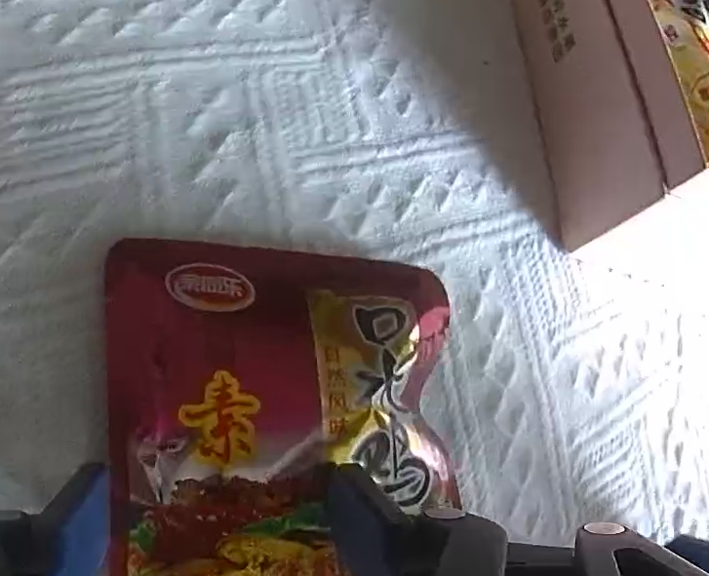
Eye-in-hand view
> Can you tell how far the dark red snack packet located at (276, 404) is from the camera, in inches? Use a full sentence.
The camera sees the dark red snack packet located at (276, 404) at a depth of 6.2 in.
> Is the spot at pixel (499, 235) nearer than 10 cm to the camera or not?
no
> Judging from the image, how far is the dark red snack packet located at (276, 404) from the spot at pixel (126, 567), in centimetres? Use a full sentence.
The dark red snack packet located at (276, 404) and the spot at pixel (126, 567) sit about 4.8 cm from each other.
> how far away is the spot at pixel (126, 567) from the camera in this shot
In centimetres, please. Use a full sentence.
The camera sees the spot at pixel (126, 567) at a depth of 13.6 cm.
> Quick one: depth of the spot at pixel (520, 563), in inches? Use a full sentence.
From where the picture was taken, the spot at pixel (520, 563) is about 3.7 in away.
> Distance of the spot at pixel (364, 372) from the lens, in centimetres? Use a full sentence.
From where the picture was taken, the spot at pixel (364, 372) is about 16.8 cm away.
